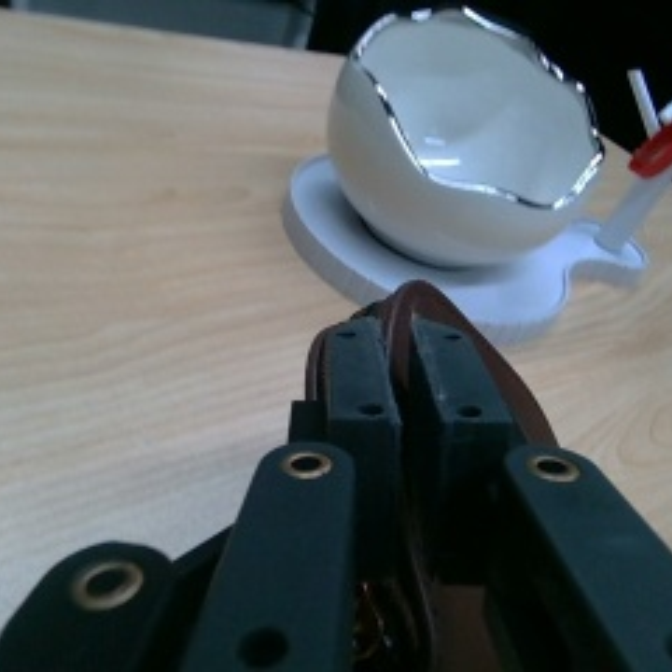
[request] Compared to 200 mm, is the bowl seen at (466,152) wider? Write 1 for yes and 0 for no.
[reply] 0
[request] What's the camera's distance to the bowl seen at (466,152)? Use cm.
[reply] Estimated at 35.5 cm.
